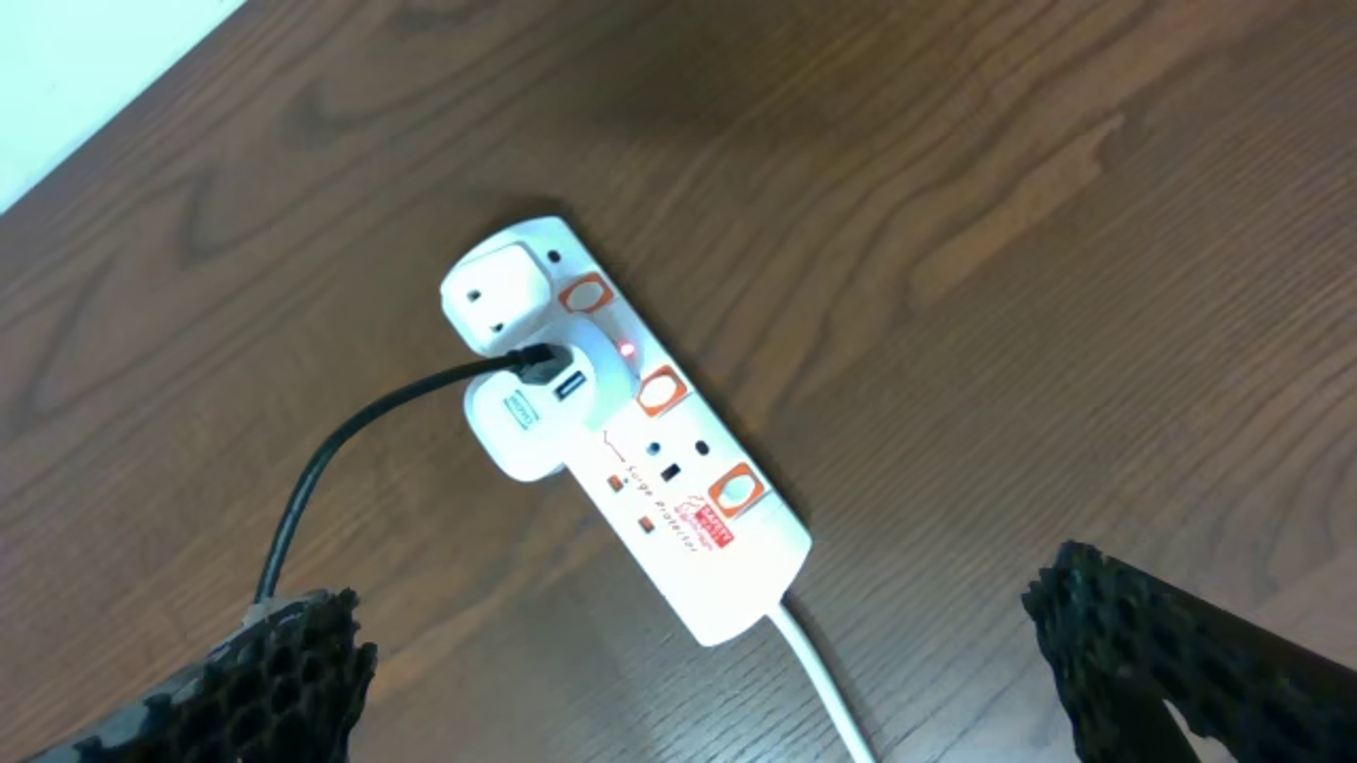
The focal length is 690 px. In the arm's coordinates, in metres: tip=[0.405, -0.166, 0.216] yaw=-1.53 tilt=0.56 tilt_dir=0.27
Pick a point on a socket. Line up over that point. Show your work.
Socket: pixel (637, 444)
Where the gripper would land: (741, 513)
Error right in the image: about -0.045 m
Error up in the image: about 0.030 m
Image right, in the arm's axes = (cos(yaw), sin(yaw)) = (cos(-1.53), sin(-1.53)) = (0.041, -0.999)
Image up, in the arm's axes = (-sin(yaw), cos(yaw)) = (0.999, 0.041)
Move = error right * image right + error up * image up = -0.045 * (0.041, -0.999) + 0.030 * (0.999, 0.041) = (0.028, 0.046) m
New position = tip + move = (0.405, -0.166) + (0.028, 0.046) = (0.433, -0.120) m
Length of the move = sqrt(0.028^2 + 0.046^2) = 0.054 m
Already lined up (within 0.02 m)? 0.054 >= 0.02, so no
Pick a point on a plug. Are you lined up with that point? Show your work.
Plug: pixel (520, 414)
Where the gripper would land: (741, 513)
Error right in the image: about -0.086 m
Error up in the image: about 0.041 m
Image right, in the arm's axes = (cos(yaw), sin(yaw)) = (cos(-1.53), sin(-1.53)) = (0.041, -0.999)
Image up, in the arm's axes = (-sin(yaw), cos(yaw)) = (0.999, 0.041)
Move = error right * image right + error up * image up = -0.086 * (0.041, -0.999) + 0.041 * (0.999, 0.041) = (0.037, 0.088) m
New position = tip + move = (0.405, -0.166) + (0.037, 0.088) = (0.442, -0.078) m
Length of the move = sqrt(0.037^2 + 0.088^2) = 0.095 m
Lined up (within 0.02 m)? 0.095 >= 0.02, so no
